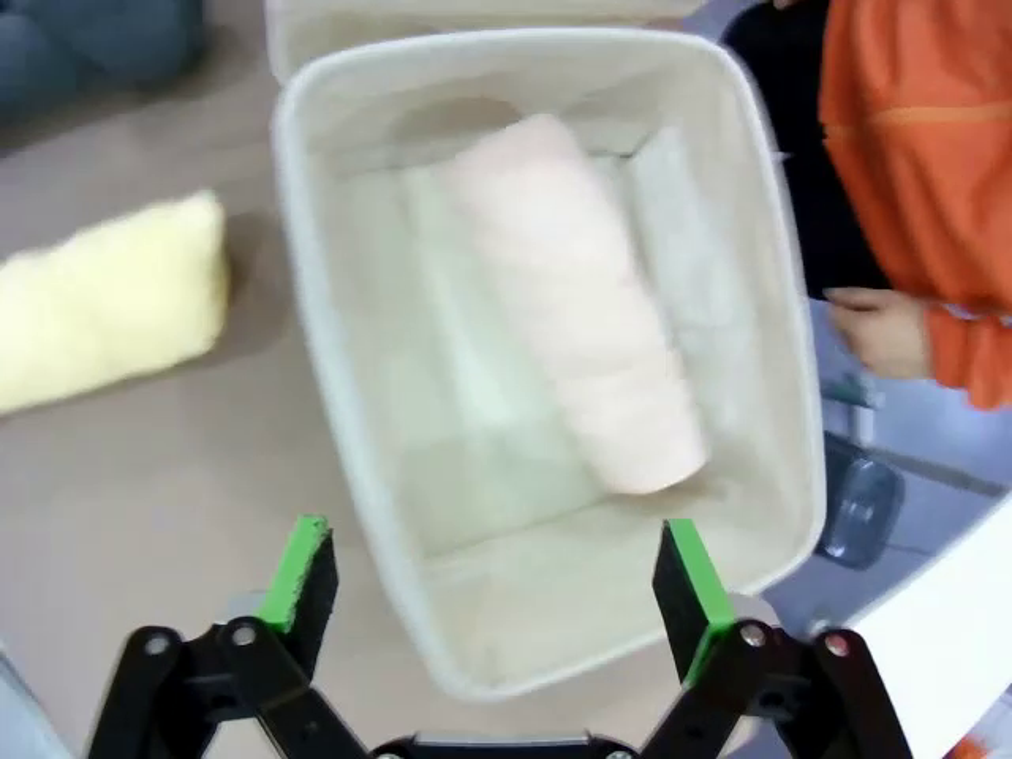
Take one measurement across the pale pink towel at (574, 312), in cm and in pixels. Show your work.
Actual size: about 7.0 cm
Opposite edges: (523, 336), (642, 281)
Size in the image = sqrt((642 - 523)^2 + (336 - 281)^2) = 131 px
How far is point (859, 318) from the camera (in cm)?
50.4
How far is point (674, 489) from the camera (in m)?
0.369
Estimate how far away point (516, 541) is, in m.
0.354
